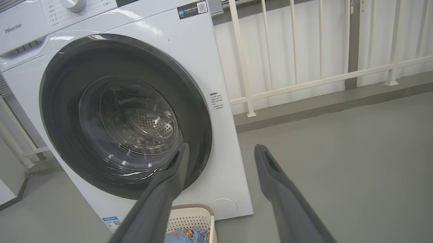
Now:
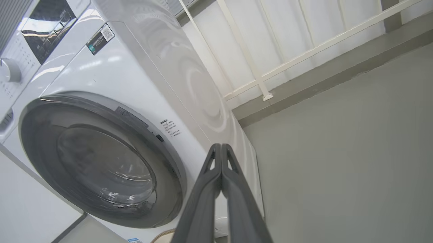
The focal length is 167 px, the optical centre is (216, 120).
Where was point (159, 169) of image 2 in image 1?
[194, 135]
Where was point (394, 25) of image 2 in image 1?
[351, 86]
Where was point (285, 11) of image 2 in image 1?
[281, 50]
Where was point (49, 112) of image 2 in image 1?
[109, 52]
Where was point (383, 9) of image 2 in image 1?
[348, 71]
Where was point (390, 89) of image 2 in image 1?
[347, 128]
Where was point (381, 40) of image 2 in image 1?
[341, 94]
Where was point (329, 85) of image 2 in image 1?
[301, 117]
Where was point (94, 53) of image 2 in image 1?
[181, 17]
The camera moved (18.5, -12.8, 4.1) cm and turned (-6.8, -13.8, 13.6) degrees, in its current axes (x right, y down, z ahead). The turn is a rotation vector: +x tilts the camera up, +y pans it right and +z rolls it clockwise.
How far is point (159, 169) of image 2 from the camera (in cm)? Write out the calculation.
Same point in image 1: (194, 135)
Lens distortion: small
Without the rotation = (194, 135) rotated by (6.8, 13.8, -13.6) degrees = (236, 115)
Disparity in x = 236 - 159 = 77 px
Pixels from centre = 236 - 216 = 20 px
Depth = (focal length * move right - pixels from centre * move ahead) / disparity = (167 * 18.5 - 20 * 4.1) / 77 = (3089.5 - 82) / 77 = 3007.5 / 77 = 39.1 cm
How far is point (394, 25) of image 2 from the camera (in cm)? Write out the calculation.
Same point in image 1: (351, 86)
Lens distortion: too large to triangulate
Depth: about 91.8 cm
